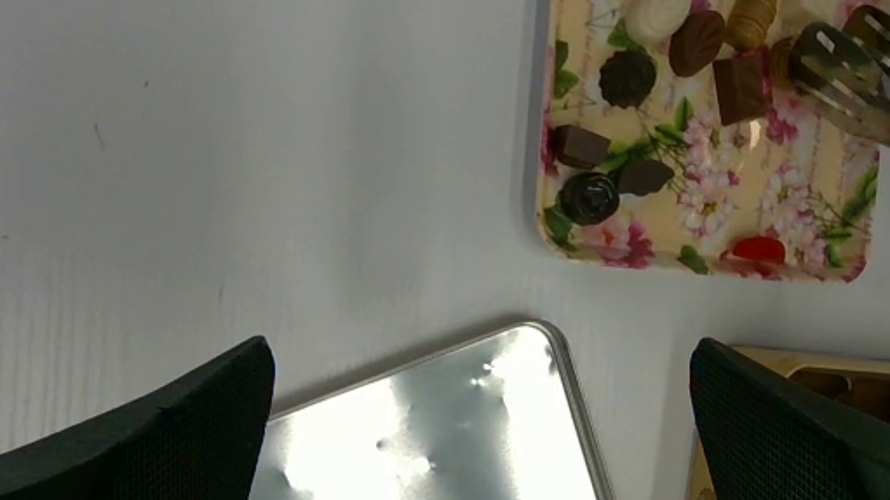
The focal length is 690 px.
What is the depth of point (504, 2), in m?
0.335
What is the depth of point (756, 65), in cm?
36.4
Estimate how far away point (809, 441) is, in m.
0.095
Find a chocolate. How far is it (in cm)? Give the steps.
Pixel: (699, 44)
Edges: (674, 71), (720, 14)
Size in the image = √((720 − 674)² + (71 − 14)²) = 73 px
Actual size ≈ 3.7 cm
Depth = focal length × actual size ÷ size in the image = 690 × 3.7 ÷ 73 = 35.0 cm
